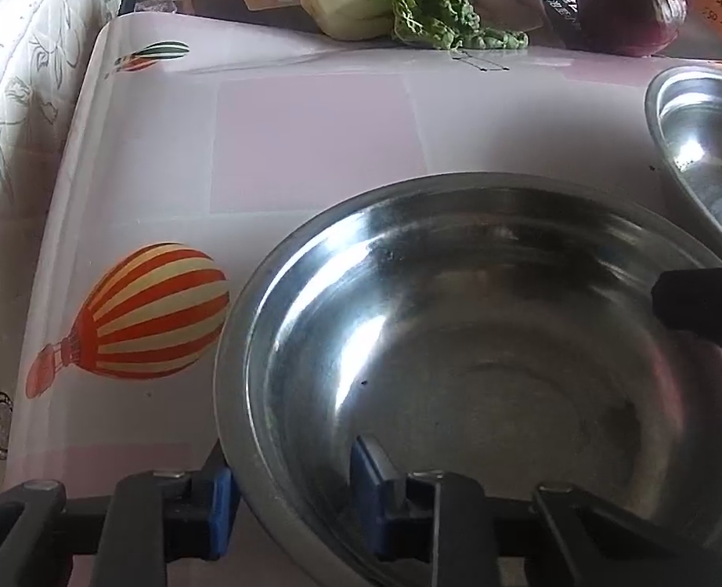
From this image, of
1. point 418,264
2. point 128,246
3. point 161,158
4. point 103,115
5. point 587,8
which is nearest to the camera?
point 418,264

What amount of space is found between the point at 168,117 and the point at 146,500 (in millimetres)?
245

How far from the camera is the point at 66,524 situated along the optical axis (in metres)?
0.08

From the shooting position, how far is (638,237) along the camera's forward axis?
18.4 cm

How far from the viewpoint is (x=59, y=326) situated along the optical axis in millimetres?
216

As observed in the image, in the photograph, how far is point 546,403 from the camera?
17.7 cm

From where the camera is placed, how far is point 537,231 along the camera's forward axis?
0.19 metres

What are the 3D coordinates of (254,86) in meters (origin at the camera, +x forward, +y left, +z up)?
(0.300, 0.056, 0.113)

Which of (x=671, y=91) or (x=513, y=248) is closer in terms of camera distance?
(x=513, y=248)

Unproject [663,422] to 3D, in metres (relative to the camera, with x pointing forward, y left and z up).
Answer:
(0.164, -0.097, -0.039)

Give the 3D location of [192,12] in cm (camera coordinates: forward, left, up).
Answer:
(43.0, 13.4, 23.5)

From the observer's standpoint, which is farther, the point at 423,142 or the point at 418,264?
the point at 423,142

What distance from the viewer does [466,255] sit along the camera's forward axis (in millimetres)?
196

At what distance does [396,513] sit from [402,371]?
85 mm

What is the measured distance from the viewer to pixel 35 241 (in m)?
0.39

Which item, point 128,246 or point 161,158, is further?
point 161,158

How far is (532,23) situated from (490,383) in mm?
385

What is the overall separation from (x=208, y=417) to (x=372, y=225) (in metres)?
0.09

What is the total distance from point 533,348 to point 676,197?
101 mm

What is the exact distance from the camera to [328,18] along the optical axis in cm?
37.3

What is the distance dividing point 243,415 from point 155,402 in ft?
0.26

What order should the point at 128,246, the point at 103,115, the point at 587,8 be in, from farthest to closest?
the point at 587,8 → the point at 103,115 → the point at 128,246

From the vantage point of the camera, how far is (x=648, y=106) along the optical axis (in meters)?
0.23
